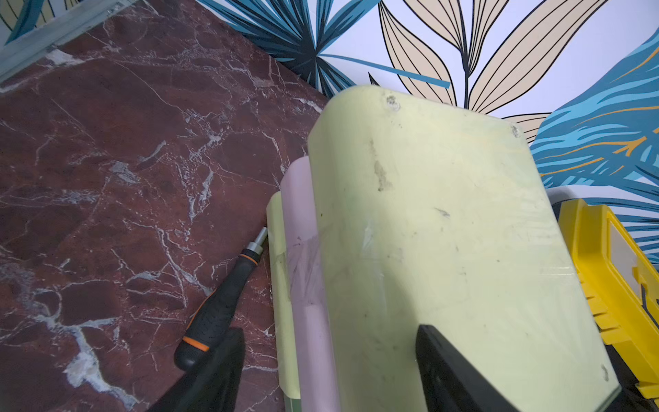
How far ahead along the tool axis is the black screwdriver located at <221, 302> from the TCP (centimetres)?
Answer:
11.1cm
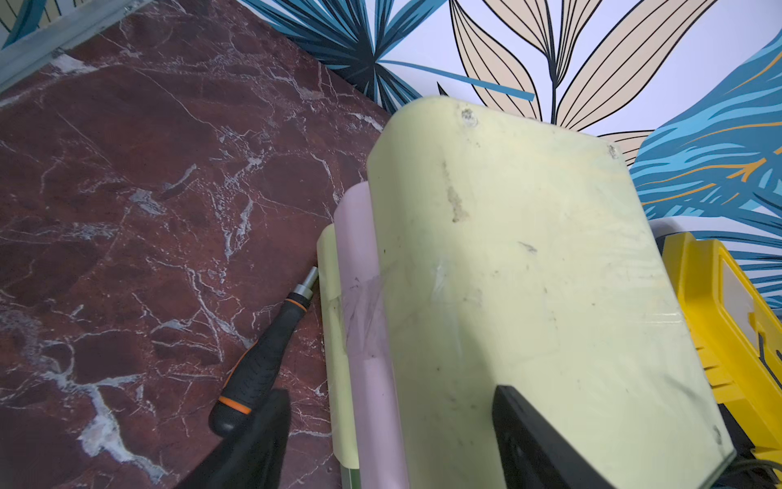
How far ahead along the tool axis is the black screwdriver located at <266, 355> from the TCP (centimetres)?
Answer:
11.4cm
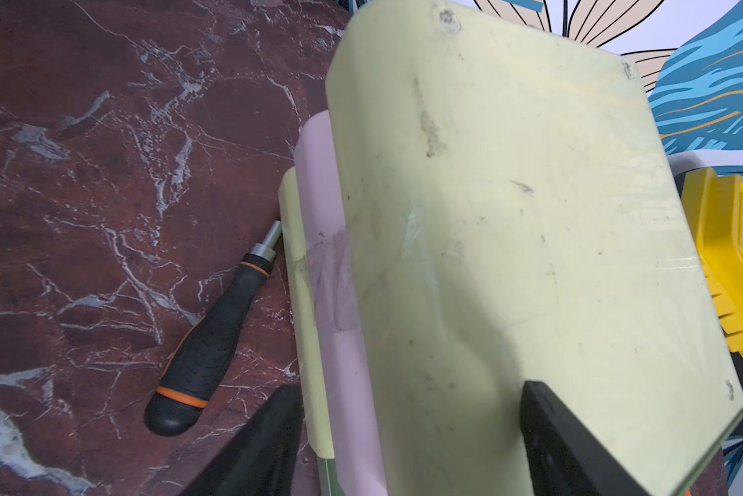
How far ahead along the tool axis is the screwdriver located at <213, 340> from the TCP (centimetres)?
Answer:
10.3cm
